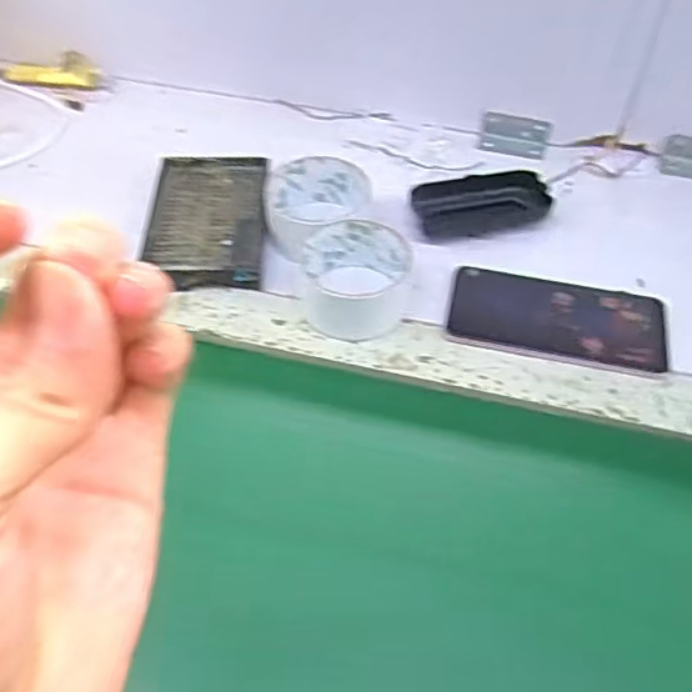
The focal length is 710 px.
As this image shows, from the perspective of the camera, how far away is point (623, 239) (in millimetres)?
576

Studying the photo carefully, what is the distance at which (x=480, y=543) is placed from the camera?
0.622m

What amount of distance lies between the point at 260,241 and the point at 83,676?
0.429m

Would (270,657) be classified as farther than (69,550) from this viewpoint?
Yes

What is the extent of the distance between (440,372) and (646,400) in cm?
13.7

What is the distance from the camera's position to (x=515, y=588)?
1.988 ft

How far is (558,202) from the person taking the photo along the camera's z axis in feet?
1.960

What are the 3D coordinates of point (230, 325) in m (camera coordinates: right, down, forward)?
(-0.083, -0.015, 0.514)

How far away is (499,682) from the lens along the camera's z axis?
1.937ft

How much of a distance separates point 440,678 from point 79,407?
555 mm

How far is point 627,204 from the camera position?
1.963ft

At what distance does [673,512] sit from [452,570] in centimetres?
20.0

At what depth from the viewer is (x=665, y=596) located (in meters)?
0.516

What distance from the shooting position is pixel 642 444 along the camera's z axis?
527 millimetres

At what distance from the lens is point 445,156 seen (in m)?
0.632

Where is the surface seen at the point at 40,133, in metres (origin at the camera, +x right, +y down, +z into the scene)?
(-0.281, -0.196, 0.655)

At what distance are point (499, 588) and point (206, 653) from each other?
0.262m

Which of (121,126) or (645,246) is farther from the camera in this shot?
(121,126)

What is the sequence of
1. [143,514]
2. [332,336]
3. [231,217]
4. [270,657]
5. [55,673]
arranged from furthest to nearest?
[270,657] > [231,217] > [332,336] > [143,514] > [55,673]

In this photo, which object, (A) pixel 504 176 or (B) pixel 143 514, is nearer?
(B) pixel 143 514

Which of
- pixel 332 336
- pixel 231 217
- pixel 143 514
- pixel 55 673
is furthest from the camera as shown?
pixel 231 217

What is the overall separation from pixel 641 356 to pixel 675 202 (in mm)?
182

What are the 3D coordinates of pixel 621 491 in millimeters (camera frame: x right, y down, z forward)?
(209, 110, 540)
